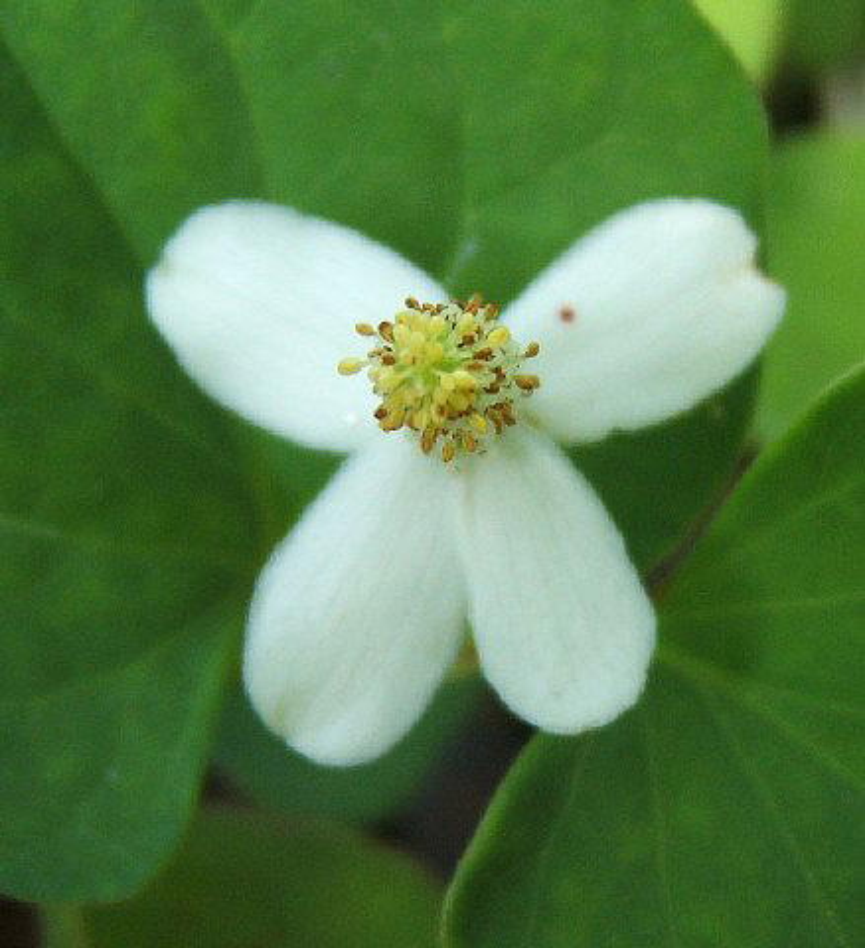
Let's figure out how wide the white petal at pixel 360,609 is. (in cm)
0.8

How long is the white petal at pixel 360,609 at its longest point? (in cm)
1.3

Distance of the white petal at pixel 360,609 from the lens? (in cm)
8.4

